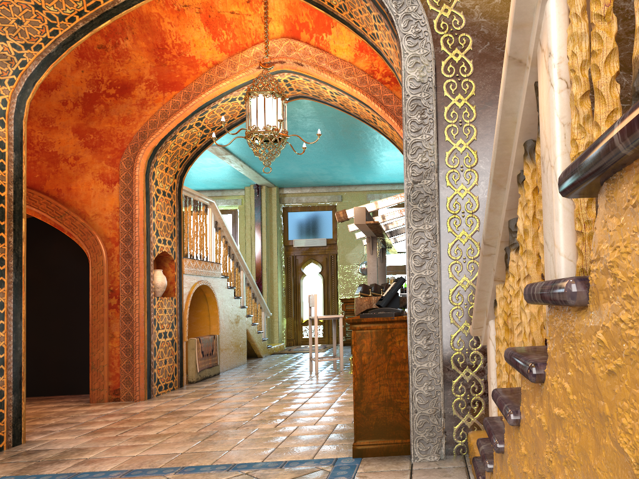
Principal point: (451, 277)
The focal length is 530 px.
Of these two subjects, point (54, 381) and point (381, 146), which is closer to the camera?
point (54, 381)

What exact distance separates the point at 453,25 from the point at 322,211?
38.1 ft

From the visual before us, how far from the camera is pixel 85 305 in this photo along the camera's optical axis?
775 centimetres

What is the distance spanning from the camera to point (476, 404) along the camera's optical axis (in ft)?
12.9

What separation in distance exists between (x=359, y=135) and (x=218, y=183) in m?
5.51

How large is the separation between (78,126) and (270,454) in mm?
5699

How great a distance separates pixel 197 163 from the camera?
1197 centimetres

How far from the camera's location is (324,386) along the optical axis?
24.4 feet

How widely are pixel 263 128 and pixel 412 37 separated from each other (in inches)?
110

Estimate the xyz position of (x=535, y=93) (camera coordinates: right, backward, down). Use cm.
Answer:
(25, -158, -55)

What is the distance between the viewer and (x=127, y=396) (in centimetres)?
692

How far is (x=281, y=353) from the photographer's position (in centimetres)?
1275

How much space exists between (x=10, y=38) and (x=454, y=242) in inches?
166

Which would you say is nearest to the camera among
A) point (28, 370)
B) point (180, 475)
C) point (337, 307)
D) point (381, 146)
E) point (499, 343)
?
point (499, 343)

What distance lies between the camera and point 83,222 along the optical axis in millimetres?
6979

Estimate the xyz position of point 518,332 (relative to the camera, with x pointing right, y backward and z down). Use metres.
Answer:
(0.28, -2.08, 0.21)

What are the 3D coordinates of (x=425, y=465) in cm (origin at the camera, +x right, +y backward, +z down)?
(-13, -370, 131)

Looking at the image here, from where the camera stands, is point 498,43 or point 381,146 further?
point 381,146

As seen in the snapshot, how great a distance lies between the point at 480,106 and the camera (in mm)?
4017

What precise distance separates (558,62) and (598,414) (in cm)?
91

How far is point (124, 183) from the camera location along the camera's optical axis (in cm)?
702

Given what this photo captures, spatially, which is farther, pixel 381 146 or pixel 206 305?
pixel 381 146

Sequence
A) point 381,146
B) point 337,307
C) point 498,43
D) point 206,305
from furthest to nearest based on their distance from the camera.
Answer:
point 337,307
point 381,146
point 206,305
point 498,43
